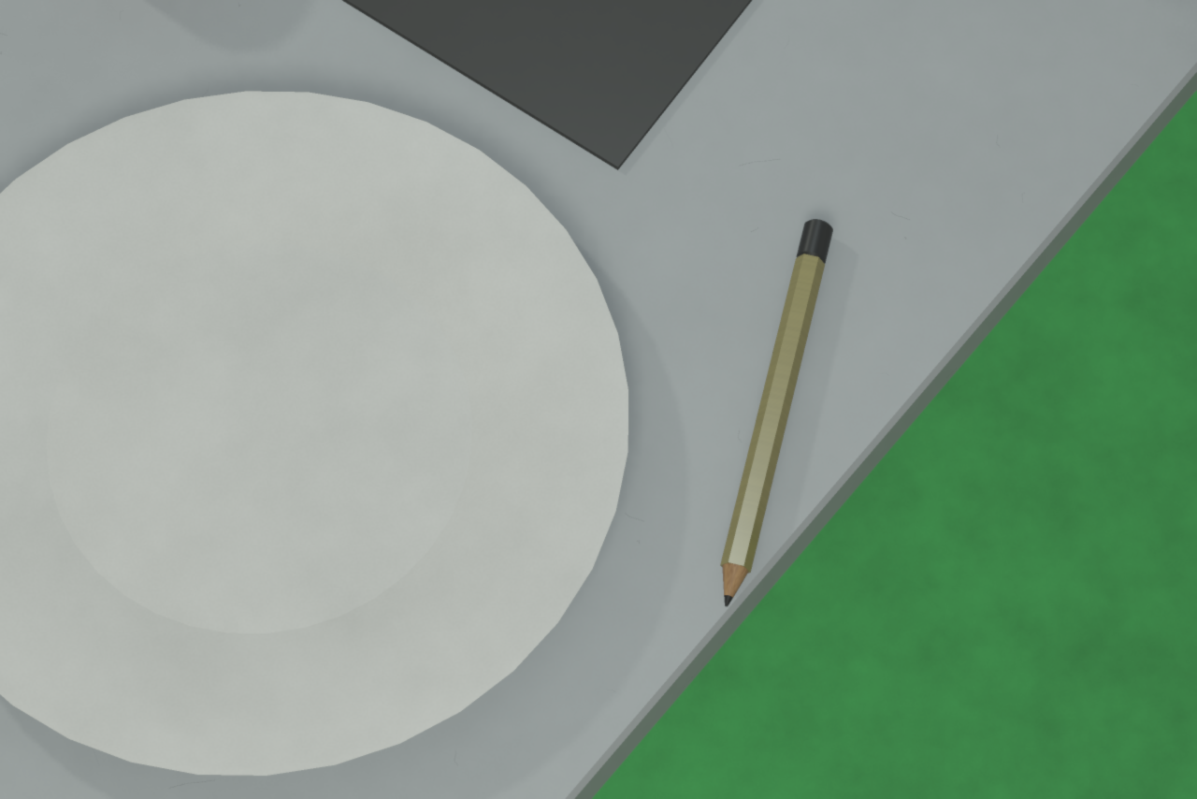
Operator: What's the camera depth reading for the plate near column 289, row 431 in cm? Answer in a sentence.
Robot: From the lens, the plate near column 289, row 431 is about 103.9 cm away.
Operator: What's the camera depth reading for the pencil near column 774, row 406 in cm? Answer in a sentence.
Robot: From the lens, the pencil near column 774, row 406 is about 103.7 cm away.
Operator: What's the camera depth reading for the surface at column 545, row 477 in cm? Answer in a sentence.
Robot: From the lens, the surface at column 545, row 477 is about 102.3 cm away.
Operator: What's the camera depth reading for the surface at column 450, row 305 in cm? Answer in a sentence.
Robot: From the lens, the surface at column 450, row 305 is about 105.7 cm away.
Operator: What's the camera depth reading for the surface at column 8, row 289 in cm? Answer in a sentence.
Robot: From the lens, the surface at column 8, row 289 is about 105.1 cm away.
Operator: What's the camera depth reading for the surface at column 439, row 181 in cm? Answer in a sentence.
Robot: From the lens, the surface at column 439, row 181 is about 106.7 cm away.
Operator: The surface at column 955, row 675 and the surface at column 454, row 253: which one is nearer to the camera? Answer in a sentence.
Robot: In the comparison between the surface at column 955, row 675 and the surface at column 454, row 253, the closer to the camera is the surface at column 454, row 253.
